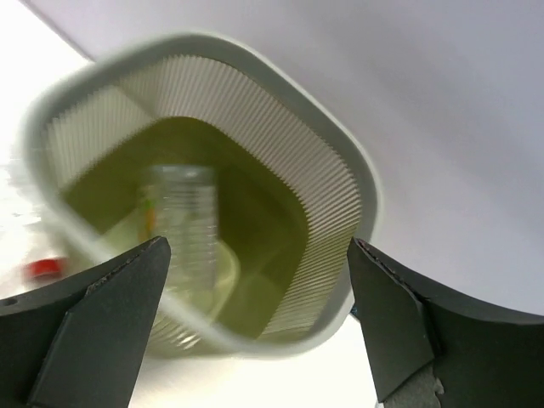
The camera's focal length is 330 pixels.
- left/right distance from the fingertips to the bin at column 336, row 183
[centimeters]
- 7.5 cm right to line up with the bin at column 336, row 183.
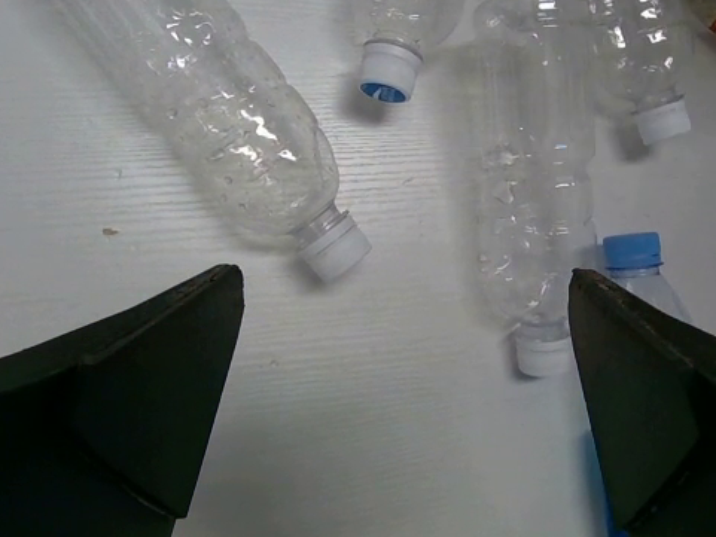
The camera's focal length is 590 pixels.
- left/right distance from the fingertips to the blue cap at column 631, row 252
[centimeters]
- 12.4 cm right to line up with the blue cap at column 631, row 252.
